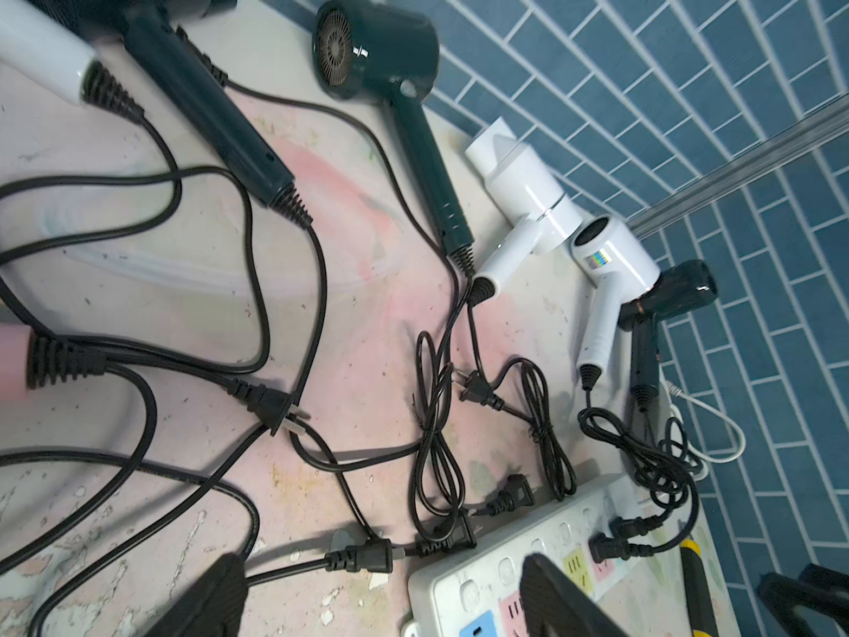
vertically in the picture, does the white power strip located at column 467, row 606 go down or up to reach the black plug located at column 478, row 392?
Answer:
up
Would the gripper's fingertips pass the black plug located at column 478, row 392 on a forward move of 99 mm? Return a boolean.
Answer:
False
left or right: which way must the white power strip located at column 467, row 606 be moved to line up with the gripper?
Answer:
left
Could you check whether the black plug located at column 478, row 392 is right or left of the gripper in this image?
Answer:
right
